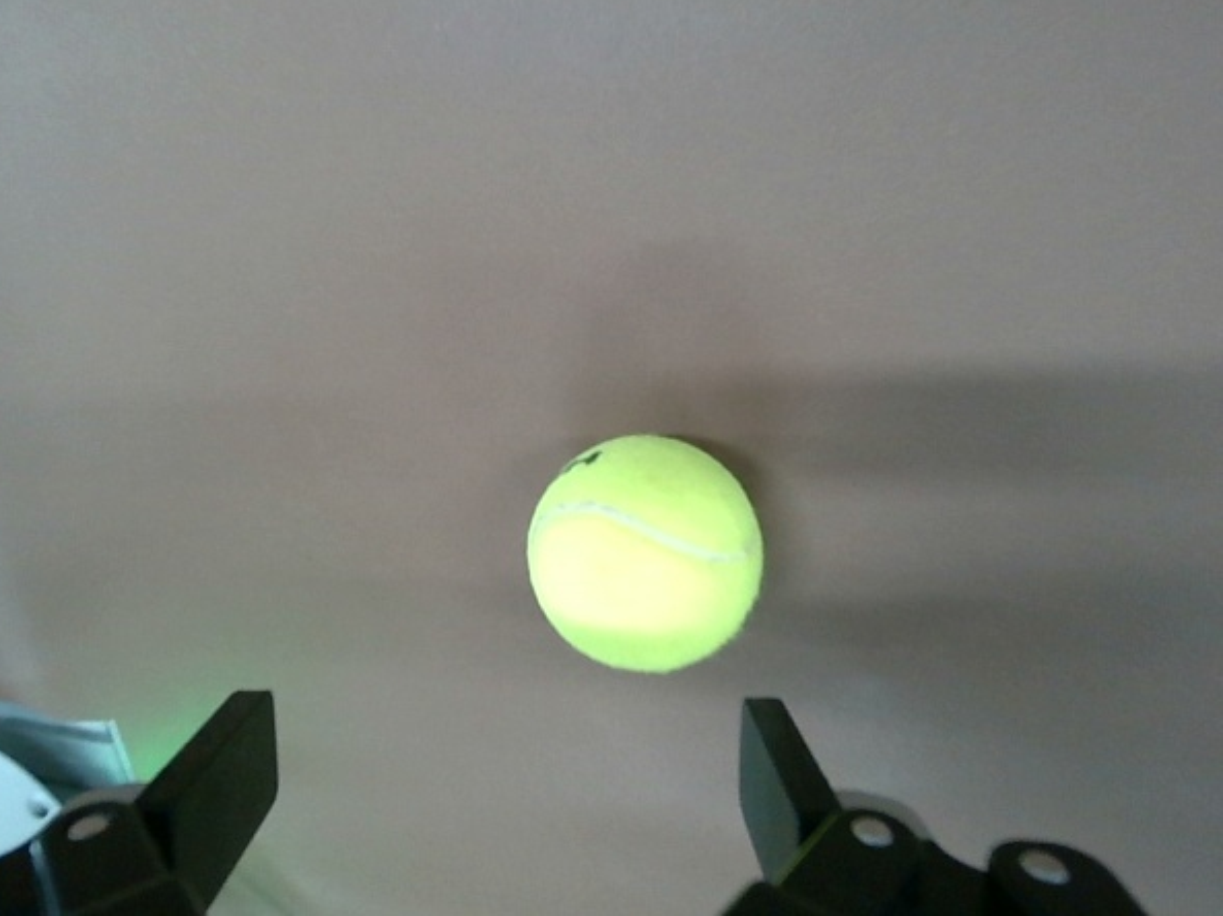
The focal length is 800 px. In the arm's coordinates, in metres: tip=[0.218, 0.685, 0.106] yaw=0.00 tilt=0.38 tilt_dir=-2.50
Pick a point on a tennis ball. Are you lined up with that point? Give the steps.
Tennis ball: pixel (644, 551)
Spot straight below the gripper: (566, 620)
Offset right in the picture ≈ 0.019 m
Offset up in the picture ≈ 0.021 m
Picture right, in the arm's axes = (cos(yaw), sin(yaw)) = (cos(0.00), sin(0.00)) = (1.000, 0.000)
Picture up, in the arm's axes = (-sin(yaw), cos(yaw)) = (0.000, 1.000)
Move = offset right * picture right + offset up * picture up = 0.019 * (1.000, 0.000) + 0.021 * (0.000, 1.000) = (0.019, 0.021) m
Goal = tip + move = (0.218, 0.685) + (0.019, 0.021) = (0.237, 0.706) m
Length of the move = sqrt(0.019^2 + 0.021^2) = 0.028 m
Lined up (within 0.02 m)? 0.028 >= 0.02, so no
